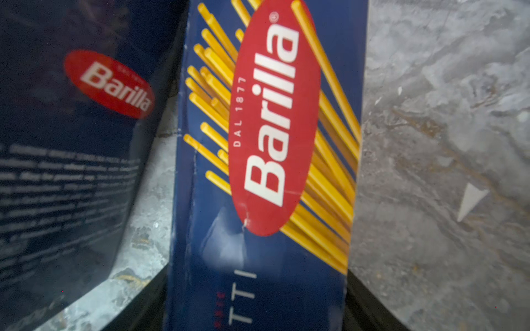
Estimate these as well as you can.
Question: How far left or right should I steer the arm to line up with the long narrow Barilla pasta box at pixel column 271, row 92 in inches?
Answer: right: 0.3

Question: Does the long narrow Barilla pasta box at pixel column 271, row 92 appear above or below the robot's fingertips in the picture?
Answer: above

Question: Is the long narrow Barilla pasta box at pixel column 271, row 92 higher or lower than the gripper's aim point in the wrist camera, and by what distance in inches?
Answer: up: 3.1

